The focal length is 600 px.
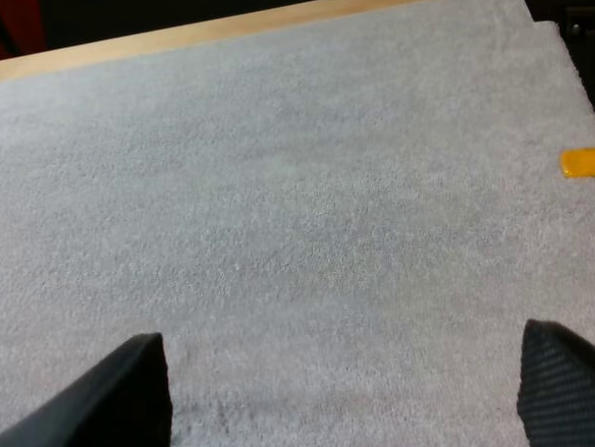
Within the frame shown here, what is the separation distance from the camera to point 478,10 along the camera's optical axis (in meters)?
0.625

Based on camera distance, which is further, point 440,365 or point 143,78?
point 143,78

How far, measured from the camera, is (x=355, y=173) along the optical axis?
49.3cm

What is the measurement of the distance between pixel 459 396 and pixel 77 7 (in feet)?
4.046

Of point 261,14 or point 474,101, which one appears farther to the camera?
point 261,14

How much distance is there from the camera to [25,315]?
46.7 cm

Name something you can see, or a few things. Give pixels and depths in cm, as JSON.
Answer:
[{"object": "mat", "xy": [303, 186], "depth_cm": 49.7}]

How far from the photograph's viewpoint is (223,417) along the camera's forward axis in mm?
367

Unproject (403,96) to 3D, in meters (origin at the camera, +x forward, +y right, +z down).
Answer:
(0.551, 0.097, -0.117)

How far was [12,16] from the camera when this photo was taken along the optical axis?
1.311m

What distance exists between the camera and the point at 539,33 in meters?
0.575

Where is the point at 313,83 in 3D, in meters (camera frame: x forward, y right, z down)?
(0.598, 0.016, -0.139)

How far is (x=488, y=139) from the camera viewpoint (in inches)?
19.17

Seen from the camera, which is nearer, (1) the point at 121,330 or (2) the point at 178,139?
(1) the point at 121,330

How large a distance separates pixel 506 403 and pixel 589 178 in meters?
0.197

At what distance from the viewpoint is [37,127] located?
657 millimetres

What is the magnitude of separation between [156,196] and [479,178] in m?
0.274

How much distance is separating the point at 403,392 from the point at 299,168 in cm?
22.7
